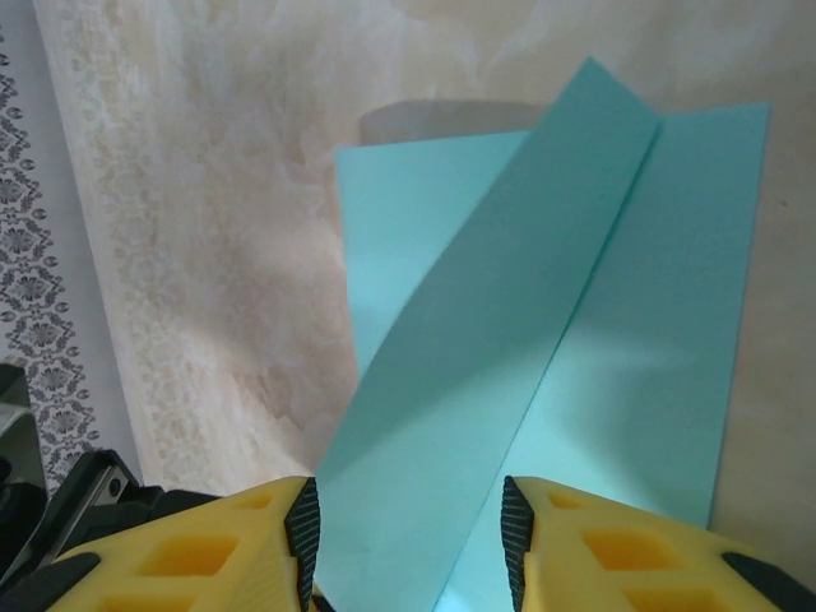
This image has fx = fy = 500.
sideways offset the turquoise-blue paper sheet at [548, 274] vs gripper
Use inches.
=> right 1.0 in
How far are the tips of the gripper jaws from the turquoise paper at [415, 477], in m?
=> 0.026 m
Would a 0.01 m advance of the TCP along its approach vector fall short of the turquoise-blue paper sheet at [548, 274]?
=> yes
